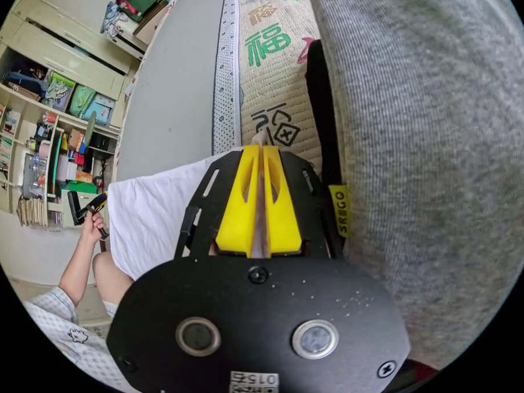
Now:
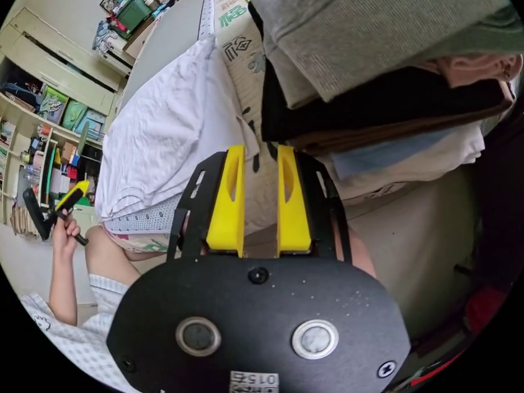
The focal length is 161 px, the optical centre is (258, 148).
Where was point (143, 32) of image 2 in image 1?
[156, 16]
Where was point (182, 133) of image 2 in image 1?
hidden
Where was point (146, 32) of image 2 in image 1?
[159, 16]
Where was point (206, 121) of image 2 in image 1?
hidden
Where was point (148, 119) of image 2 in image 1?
[156, 200]
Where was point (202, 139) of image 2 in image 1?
hidden
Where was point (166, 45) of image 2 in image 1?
[174, 60]
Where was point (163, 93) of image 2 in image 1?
[170, 170]
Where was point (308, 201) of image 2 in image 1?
on the gripper
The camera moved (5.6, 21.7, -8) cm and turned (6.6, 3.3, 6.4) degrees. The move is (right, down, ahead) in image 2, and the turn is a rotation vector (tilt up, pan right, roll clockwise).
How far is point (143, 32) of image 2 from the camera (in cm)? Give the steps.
Match in image 1: (156, 16)
Lens distortion: too large to triangulate
Depth: about 115.6 cm
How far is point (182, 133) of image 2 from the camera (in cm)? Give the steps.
Match in image 1: hidden, so can't triangulate
Depth: about 26.5 cm
